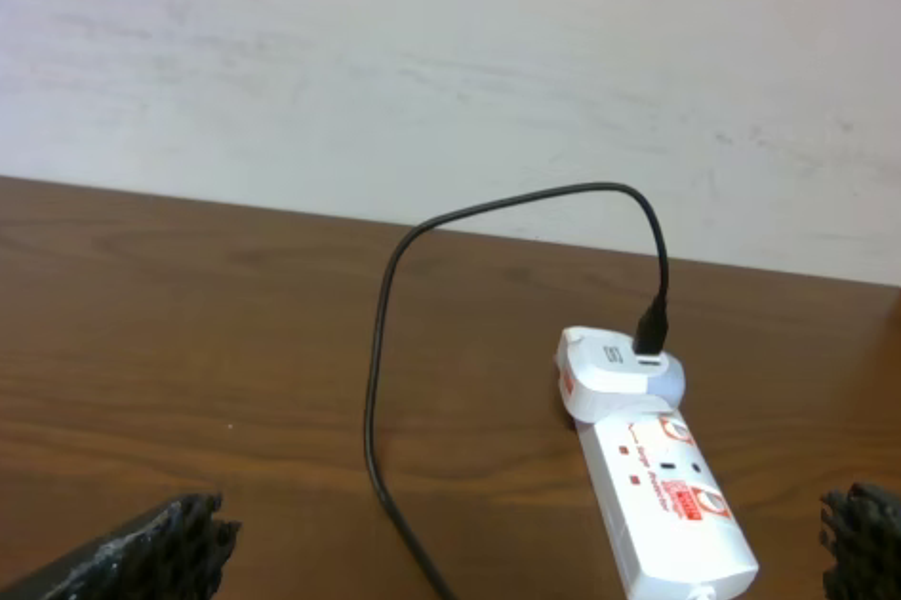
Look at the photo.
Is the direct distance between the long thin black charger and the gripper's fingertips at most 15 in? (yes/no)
Yes.
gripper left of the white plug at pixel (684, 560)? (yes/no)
Yes.
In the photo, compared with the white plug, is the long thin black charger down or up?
Up.
